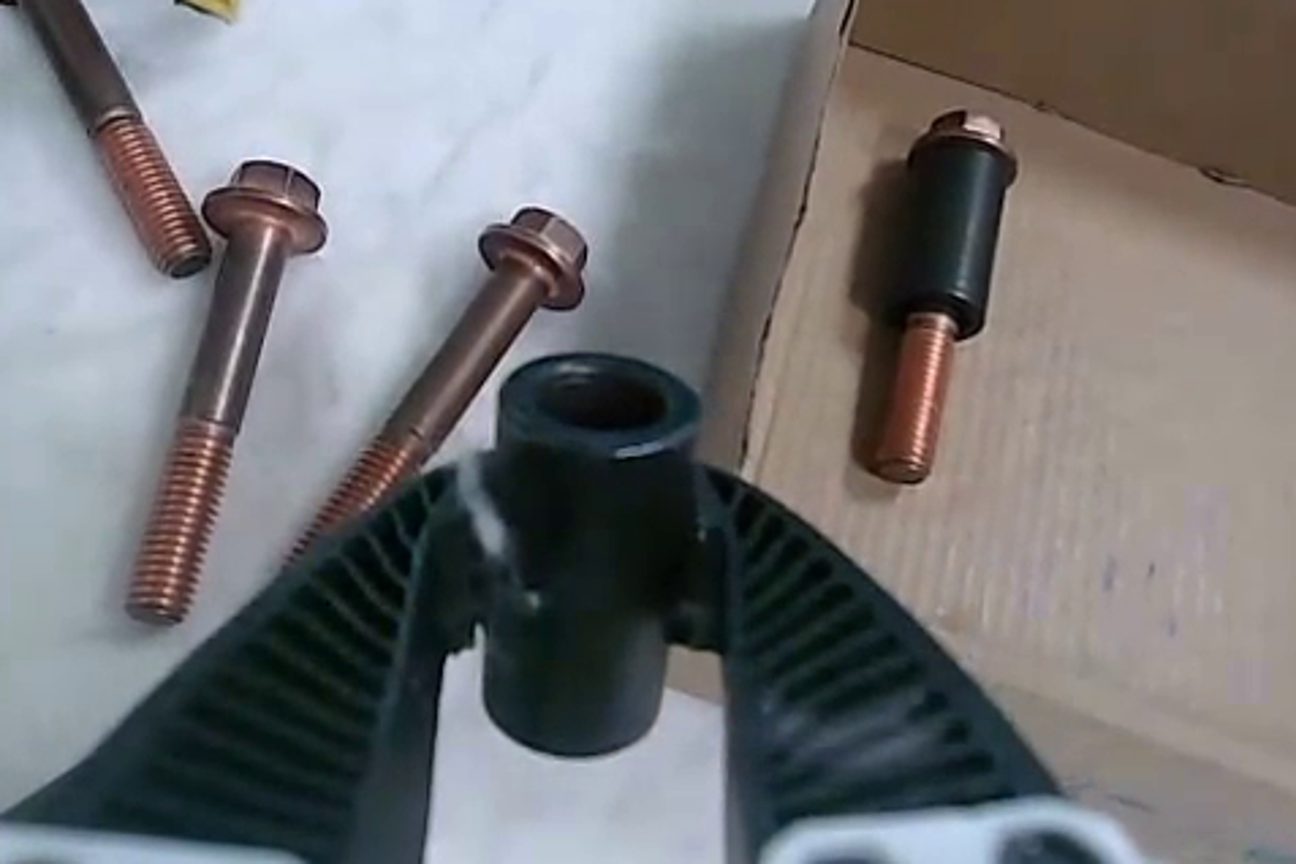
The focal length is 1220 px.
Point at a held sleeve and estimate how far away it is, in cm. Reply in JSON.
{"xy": [596, 449], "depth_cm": 11.3}
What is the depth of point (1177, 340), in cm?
27.3
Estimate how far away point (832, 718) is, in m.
0.093
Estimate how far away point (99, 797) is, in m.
0.083
